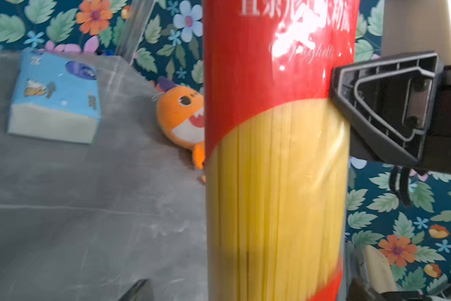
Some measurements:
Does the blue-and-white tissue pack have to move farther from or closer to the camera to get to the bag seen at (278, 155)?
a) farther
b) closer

b

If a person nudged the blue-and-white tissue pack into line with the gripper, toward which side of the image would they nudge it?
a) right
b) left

a

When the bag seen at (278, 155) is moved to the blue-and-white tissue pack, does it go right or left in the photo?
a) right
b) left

b

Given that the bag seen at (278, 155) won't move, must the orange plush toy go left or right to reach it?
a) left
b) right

b

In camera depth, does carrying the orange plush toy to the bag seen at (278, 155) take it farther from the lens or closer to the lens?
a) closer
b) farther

a

